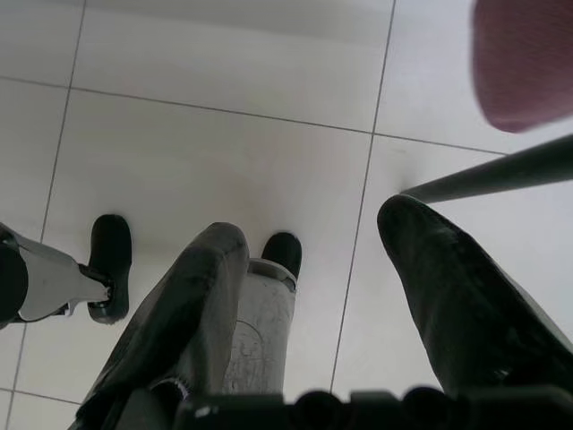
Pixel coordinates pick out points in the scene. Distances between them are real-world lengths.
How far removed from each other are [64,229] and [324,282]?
465mm

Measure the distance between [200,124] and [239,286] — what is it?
0.584 m

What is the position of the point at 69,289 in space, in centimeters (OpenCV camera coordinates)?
(-26.7, 9.7, 44.3)

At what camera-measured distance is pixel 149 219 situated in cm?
63.1

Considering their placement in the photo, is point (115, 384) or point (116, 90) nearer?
point (115, 384)

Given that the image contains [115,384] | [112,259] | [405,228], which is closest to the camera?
[115,384]

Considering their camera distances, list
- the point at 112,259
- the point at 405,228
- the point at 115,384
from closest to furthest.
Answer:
the point at 115,384, the point at 405,228, the point at 112,259

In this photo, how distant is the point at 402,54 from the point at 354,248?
346 mm

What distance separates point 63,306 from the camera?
1.433ft

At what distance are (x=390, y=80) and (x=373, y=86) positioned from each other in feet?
0.099

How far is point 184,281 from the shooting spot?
0.068m

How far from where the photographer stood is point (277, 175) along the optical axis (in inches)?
24.62

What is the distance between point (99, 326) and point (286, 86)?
532 mm

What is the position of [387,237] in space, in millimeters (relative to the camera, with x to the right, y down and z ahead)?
(28, 7, 100)

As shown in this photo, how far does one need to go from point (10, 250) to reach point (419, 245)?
0.385 meters

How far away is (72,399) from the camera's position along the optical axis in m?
0.627

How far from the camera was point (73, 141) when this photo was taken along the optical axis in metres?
0.642

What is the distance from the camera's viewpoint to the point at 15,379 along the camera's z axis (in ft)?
2.112

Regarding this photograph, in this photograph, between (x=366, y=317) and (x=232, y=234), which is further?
(x=366, y=317)

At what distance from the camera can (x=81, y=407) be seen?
6.1 cm

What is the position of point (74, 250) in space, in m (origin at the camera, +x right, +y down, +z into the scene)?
(-0.371, 0.070, 0.632)

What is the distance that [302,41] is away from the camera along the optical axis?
0.642m
